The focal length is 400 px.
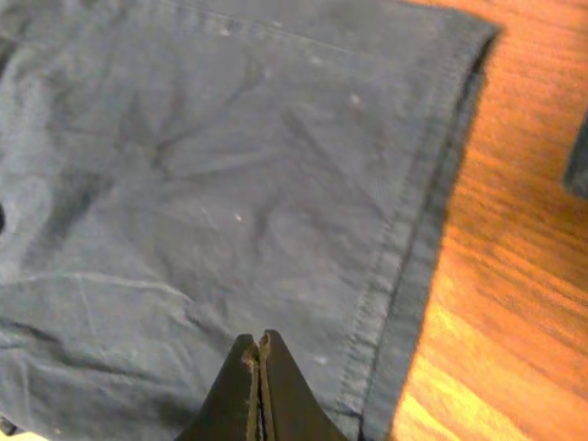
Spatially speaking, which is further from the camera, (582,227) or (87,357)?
(87,357)

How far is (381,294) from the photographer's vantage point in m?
0.206

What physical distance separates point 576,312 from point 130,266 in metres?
0.233

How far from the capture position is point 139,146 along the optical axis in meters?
0.250

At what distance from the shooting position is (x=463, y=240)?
0.202m

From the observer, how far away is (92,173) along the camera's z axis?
0.255m

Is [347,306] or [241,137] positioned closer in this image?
[347,306]

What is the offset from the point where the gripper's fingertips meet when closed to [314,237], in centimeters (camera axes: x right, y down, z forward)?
(2.0, -2.5, 12.3)

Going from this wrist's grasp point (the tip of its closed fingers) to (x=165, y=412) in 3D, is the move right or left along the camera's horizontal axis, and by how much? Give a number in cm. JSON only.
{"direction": "left", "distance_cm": 6.4}

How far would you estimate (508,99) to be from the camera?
207 mm

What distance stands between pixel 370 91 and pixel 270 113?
5.8 centimetres

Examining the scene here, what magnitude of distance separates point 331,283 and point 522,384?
0.312ft

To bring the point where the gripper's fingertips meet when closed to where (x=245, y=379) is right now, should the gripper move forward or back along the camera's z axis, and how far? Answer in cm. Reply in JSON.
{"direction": "back", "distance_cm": 2.3}

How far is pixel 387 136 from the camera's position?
217mm

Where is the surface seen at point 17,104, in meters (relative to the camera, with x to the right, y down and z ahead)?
(-0.209, -0.088, 0.280)

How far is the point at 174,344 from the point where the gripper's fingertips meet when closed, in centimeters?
14.9

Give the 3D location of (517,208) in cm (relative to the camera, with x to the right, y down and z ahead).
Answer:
(10.5, -0.6, 19.9)

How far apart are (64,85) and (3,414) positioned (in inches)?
9.00

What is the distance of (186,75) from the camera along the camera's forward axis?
25.0 centimetres

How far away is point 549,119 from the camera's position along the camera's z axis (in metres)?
0.201

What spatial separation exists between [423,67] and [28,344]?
0.295m

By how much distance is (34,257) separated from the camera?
25.5 cm

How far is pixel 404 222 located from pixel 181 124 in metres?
0.146

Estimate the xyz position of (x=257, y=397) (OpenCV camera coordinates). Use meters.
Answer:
(-0.006, 0.030, 0.066)
